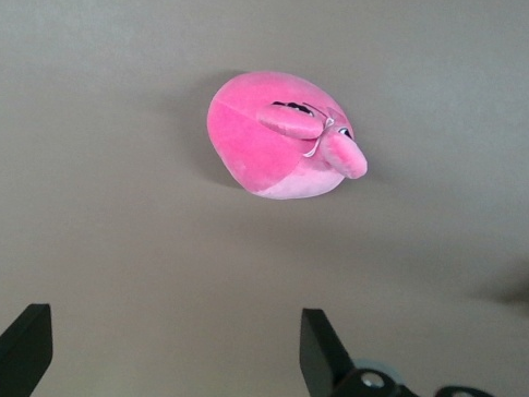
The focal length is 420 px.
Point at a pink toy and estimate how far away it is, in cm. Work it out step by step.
Position in the image: (298, 154)
Edges: (253, 72), (310, 195)
Span in pixels = sqrt((310 - 253)^2 + (195 - 72)^2) = 136 px
Actual span: about 16.1 cm
Distance = focal length * actual span / span in pixels = 420 * 16.1 / 136 = 49.7 cm
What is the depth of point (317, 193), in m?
0.506
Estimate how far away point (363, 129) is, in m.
0.580
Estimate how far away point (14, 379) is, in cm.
12.3
